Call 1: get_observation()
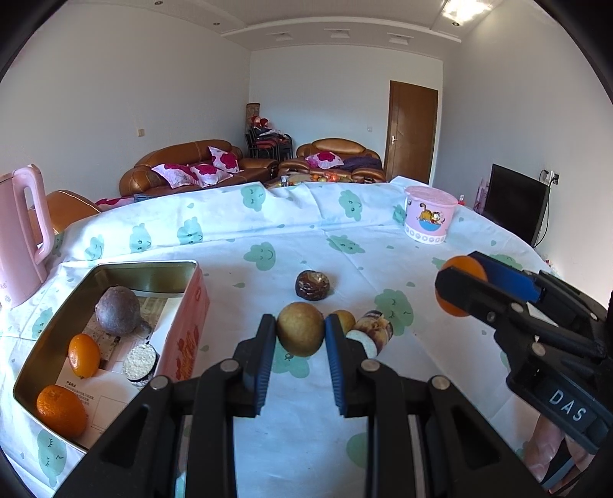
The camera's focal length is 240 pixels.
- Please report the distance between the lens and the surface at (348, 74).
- 3.06 m
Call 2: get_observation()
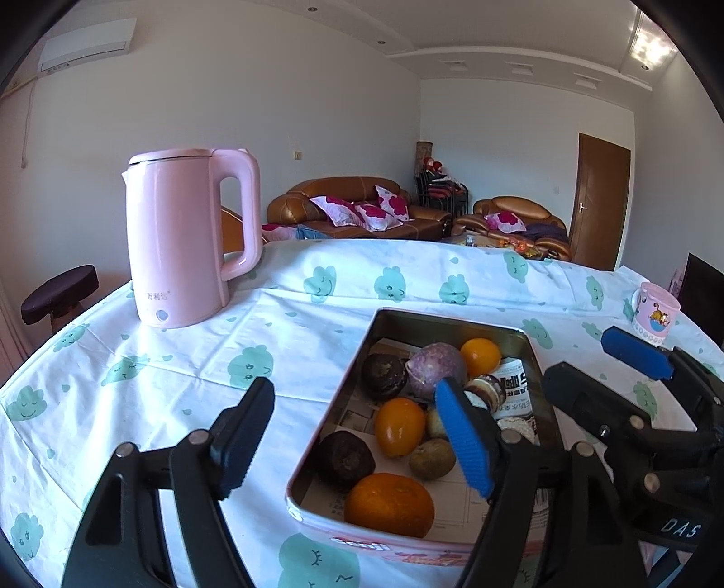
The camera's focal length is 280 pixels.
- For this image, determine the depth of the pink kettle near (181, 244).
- 0.27 m
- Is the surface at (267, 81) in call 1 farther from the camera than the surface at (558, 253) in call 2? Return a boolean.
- True
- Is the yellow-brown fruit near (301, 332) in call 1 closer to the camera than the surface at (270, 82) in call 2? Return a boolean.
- True
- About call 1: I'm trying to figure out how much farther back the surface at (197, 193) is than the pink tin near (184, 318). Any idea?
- 0.21 m
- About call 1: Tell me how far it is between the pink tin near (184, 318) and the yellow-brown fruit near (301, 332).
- 0.10 m
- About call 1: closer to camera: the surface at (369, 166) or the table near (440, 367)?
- The table near (440, 367)
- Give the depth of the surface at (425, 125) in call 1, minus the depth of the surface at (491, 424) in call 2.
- 3.09 m
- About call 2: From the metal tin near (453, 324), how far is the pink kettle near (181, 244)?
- 0.31 m
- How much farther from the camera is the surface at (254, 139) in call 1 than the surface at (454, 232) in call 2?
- 0.48 m
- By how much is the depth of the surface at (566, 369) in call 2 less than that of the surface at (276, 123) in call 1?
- 3.70 m
